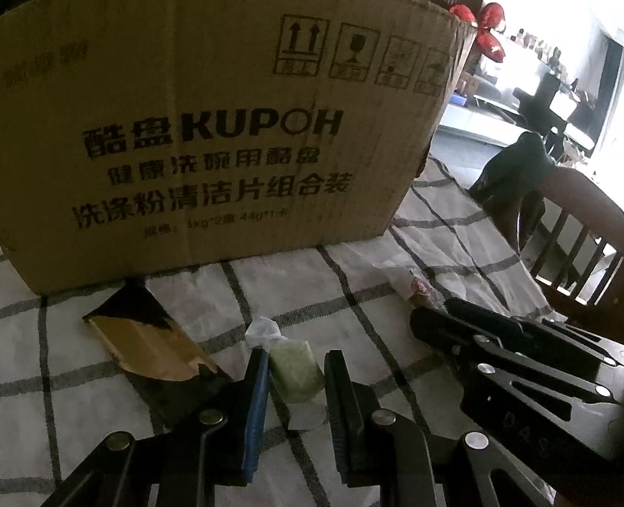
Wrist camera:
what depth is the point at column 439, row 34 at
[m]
The camera is 0.098 meters from the point at column 439, row 34.

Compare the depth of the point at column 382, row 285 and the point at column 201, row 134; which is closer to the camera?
Closer: the point at column 201, row 134

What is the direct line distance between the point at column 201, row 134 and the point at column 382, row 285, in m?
~0.130 meters

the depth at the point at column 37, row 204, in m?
It's roughly 0.089 meters from the lens.

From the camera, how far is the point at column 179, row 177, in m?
Its depth is about 0.115 meters.

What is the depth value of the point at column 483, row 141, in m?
Somewhere near 2.373 meters.

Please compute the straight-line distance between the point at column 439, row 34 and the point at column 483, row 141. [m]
approx 2.886 meters

